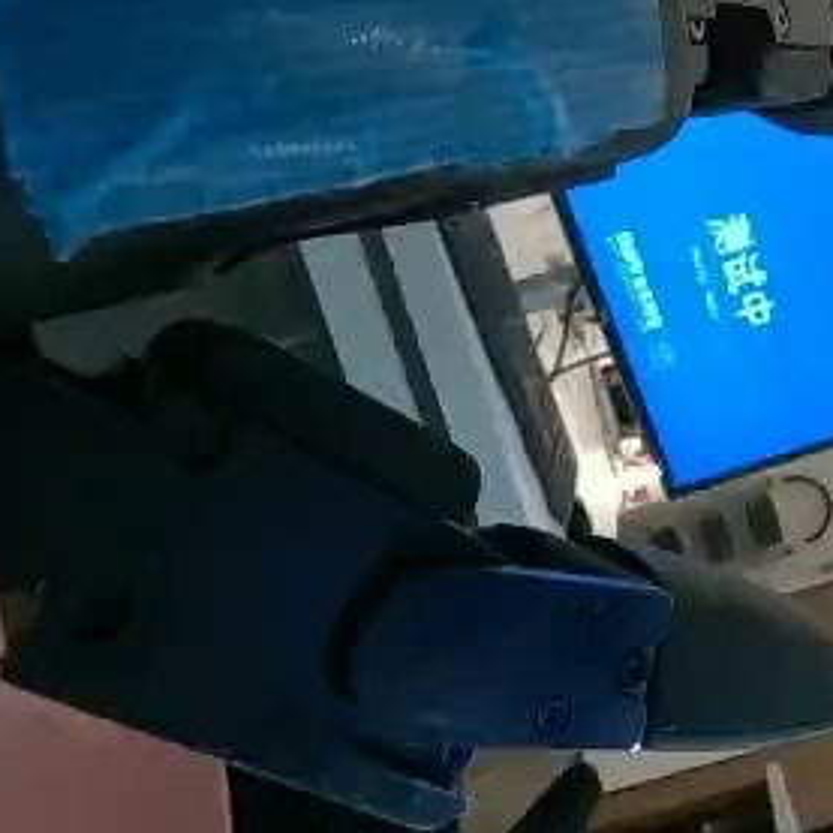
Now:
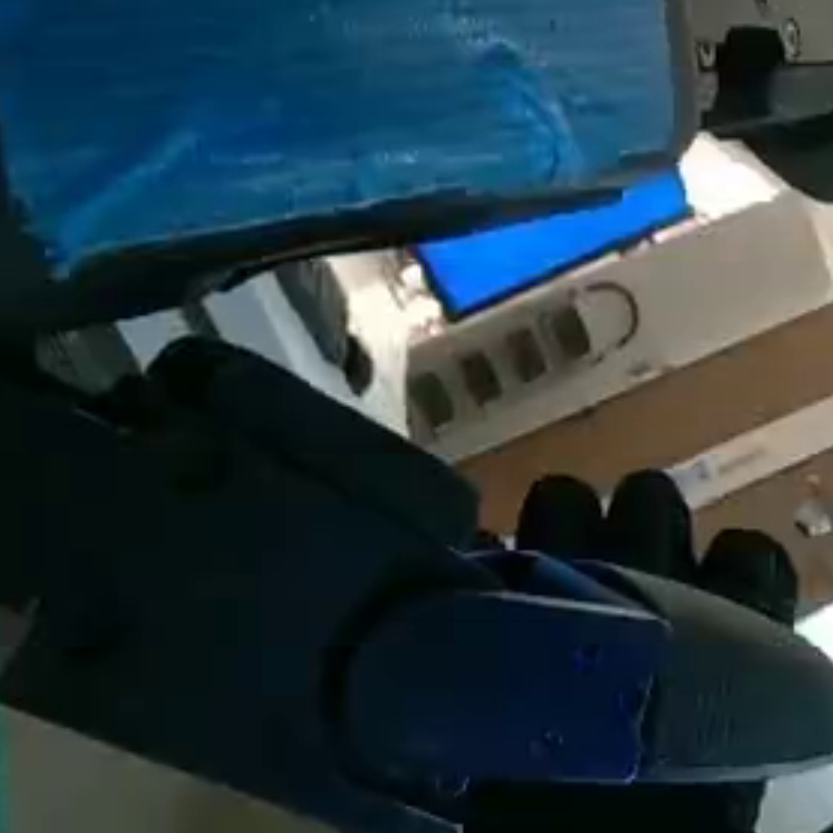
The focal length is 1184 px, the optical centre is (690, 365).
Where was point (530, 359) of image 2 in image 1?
[720, 542]
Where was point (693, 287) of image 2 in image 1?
out of view
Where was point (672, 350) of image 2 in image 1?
out of view
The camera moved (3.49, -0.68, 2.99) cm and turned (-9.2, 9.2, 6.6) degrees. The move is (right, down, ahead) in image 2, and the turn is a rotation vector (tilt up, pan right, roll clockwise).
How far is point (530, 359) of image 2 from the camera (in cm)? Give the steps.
In image 1: (720, 542)
Lens distortion: small
With the camera's turn undone = (720, 542) rotated by (9.2, -9.2, -6.6) degrees = (539, 358)
Parallax in x = 539 - 530 = 9 px, too small to triangulate
Depth by eye: about 463.4 cm
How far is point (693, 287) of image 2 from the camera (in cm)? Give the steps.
In image 1: out of view, so can't triangulate
Depth by eye: about 468.9 cm
